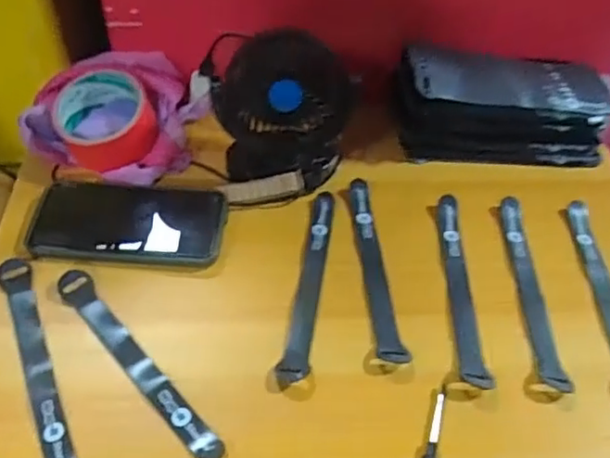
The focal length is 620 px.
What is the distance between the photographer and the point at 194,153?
2.039 ft

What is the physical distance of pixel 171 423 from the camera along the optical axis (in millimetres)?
430

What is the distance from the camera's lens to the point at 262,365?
46.8 centimetres

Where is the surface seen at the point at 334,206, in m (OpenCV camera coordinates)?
(0.027, -0.021, 0.576)

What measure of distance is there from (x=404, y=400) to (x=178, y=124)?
342mm

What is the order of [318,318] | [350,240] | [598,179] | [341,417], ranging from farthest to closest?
[598,179] > [350,240] > [318,318] > [341,417]

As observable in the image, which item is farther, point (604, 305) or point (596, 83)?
point (596, 83)

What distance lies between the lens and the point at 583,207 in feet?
1.909

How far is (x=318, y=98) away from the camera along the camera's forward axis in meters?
0.554

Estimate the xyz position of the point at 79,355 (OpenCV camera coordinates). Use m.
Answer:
(-0.169, 0.095, 0.462)

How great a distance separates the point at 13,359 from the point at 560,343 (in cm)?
42.0

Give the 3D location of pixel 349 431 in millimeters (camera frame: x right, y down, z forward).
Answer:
(32, 142, 434)

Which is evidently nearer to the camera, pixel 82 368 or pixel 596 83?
pixel 82 368

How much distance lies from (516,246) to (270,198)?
8.90 inches

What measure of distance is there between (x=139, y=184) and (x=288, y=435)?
0.283m

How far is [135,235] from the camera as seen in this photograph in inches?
36.80

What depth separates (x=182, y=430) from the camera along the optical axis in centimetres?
42.7

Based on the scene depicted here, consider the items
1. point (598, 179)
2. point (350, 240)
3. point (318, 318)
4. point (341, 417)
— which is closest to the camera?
point (341, 417)

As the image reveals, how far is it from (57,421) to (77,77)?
0.339 metres

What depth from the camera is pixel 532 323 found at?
19.63 inches

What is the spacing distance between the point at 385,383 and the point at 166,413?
0.526ft

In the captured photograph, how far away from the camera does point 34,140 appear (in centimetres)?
59.6

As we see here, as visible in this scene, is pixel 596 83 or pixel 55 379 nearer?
pixel 55 379
